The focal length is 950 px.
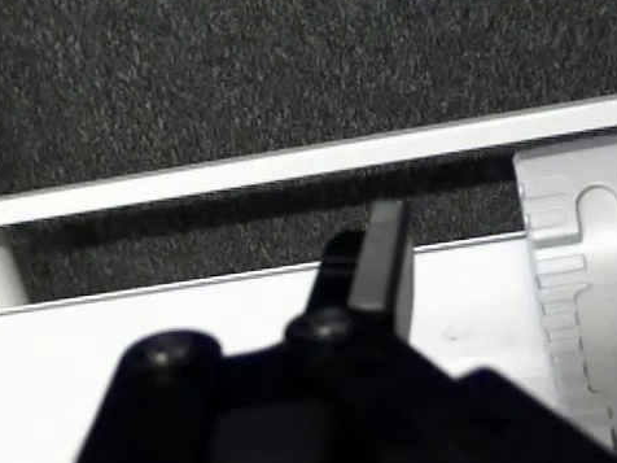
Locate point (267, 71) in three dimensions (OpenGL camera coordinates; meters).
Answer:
(-0.043, 0.179, -1.071)

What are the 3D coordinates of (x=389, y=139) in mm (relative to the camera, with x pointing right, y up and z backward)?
(75, 84, -859)

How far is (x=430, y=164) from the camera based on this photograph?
1.073 m

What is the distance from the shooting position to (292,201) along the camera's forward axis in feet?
3.703

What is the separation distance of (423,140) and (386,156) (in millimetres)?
37

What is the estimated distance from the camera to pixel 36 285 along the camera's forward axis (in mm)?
1241

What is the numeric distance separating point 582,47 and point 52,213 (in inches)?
22.33

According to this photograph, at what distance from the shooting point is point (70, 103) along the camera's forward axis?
1136mm

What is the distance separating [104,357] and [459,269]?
17.3 centimetres

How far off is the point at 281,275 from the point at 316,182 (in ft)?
2.241

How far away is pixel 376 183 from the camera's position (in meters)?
1.097

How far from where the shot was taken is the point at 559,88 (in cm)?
100.5

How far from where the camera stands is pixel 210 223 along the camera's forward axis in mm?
1163

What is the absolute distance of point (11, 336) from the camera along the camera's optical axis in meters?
0.472

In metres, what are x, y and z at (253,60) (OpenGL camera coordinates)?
(-0.059, 0.191, -1.070)

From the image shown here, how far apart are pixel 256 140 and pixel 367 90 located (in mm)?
146

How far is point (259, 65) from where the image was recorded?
1071 millimetres
